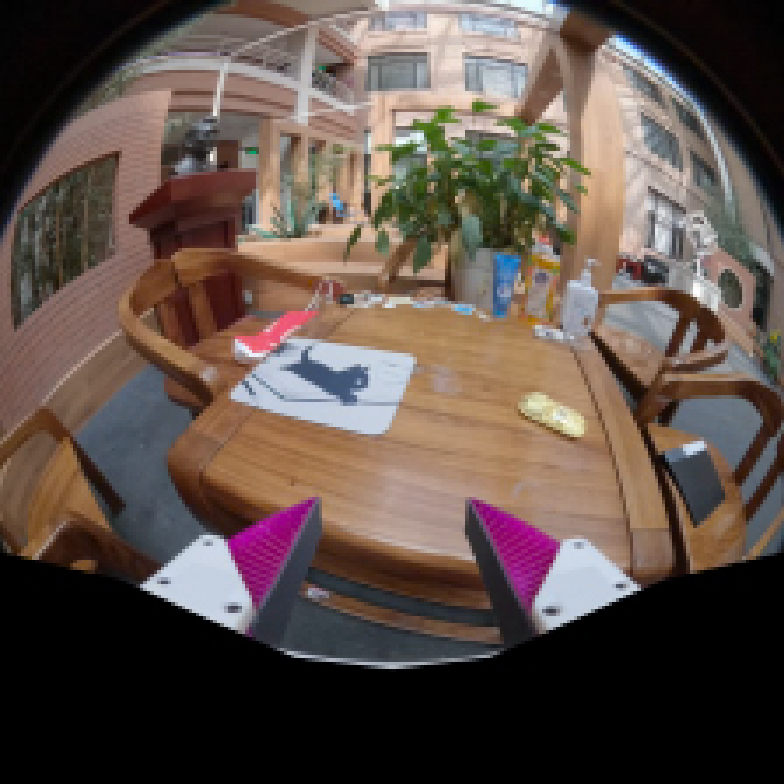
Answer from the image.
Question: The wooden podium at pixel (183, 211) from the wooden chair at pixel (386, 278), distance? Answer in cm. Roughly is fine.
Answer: 112

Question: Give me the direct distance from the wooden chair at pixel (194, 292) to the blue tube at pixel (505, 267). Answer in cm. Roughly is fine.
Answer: 104

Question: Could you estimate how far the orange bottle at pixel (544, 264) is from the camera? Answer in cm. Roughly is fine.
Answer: 60

